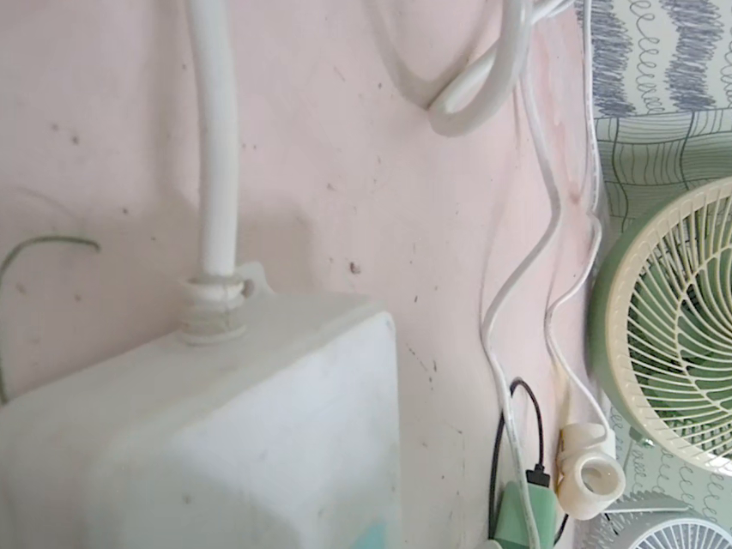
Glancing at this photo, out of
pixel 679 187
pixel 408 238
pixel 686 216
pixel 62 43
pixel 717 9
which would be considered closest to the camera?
pixel 62 43

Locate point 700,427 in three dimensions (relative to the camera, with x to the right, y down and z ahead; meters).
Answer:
(0.281, 0.124, 0.514)

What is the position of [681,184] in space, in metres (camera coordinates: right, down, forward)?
(0.313, -0.081, 0.623)

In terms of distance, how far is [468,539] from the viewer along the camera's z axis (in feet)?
0.922

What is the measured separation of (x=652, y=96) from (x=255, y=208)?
490 millimetres

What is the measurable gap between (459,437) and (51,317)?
0.206 meters

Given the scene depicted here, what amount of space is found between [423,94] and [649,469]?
638 mm

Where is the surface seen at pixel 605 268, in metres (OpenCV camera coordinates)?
(0.213, -0.003, 0.548)

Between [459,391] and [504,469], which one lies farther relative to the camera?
[504,469]

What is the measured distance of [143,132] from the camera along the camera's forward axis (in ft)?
0.333

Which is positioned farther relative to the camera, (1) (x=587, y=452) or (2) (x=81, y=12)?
(1) (x=587, y=452)

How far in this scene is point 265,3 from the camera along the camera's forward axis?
0.424ft

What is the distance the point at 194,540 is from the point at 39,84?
0.219 feet

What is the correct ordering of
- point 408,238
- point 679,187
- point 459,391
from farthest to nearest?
point 679,187 > point 459,391 > point 408,238

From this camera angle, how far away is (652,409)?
51.6 cm

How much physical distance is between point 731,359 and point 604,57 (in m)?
0.257

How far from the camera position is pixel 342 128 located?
0.161 metres

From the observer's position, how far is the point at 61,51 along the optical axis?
0.088 metres

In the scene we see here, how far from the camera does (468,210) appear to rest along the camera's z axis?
0.256m

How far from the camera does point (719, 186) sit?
52.0 centimetres

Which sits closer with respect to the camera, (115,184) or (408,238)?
(115,184)

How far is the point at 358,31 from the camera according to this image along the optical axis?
0.544 ft

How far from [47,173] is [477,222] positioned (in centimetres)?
20.7
